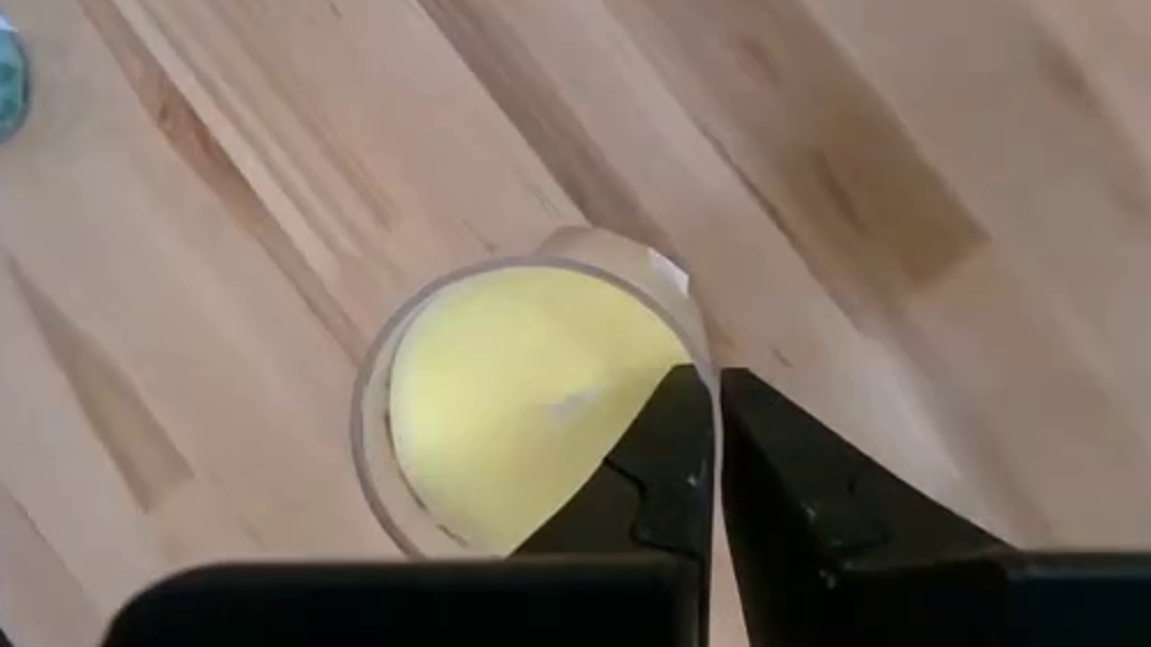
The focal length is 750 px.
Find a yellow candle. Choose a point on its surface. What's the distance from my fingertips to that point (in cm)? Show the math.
Where the fingertips would meet: pixel (720, 397), depth ≈ 10.9 cm
Yellow candle: pixel (537, 354), depth ≈ 11.2 cm
Ahead = object depth - fingertip depth = 11.2 - 10.9 = 0.3 cm
Right of the fingertips ≈ -2.7 cm
Down from the fingertips ≈ -0.6 cm
Distance = √(ahead² + right² + down²) = √(0.3² + (-2.7)² + (-0.6)²) = 2.8 cm
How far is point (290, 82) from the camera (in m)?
0.246
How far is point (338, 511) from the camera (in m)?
0.266
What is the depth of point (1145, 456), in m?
0.202
